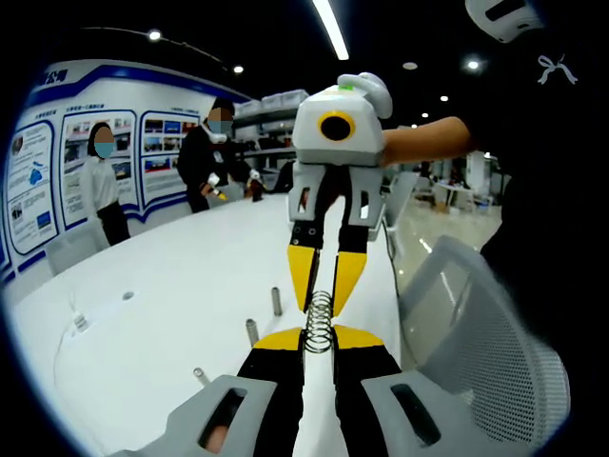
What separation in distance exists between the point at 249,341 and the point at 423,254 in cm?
225.2

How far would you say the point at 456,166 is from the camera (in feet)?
14.00

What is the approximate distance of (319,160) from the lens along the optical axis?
0.555 feet

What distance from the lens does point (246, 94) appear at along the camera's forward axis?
9.744 ft

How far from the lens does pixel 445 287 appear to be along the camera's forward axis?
275mm

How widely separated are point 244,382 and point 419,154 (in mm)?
333

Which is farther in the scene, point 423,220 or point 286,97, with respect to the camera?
point 423,220

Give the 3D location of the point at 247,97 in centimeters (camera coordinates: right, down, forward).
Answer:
(-117.4, -253.3, 301.2)

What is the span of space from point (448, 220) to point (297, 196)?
4.25m

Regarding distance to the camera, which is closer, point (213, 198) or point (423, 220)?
point (213, 198)

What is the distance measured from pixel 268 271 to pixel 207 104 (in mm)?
2944

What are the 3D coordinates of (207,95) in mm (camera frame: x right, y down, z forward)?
(-1502, -2009, 2152)

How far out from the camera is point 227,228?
2.854 ft

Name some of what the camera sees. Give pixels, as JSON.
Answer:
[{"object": "spring", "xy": [319, 321]}]

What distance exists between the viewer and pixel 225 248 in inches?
25.13

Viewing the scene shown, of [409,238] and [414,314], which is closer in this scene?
[414,314]

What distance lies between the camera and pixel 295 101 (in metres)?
2.05

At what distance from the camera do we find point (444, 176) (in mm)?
4486
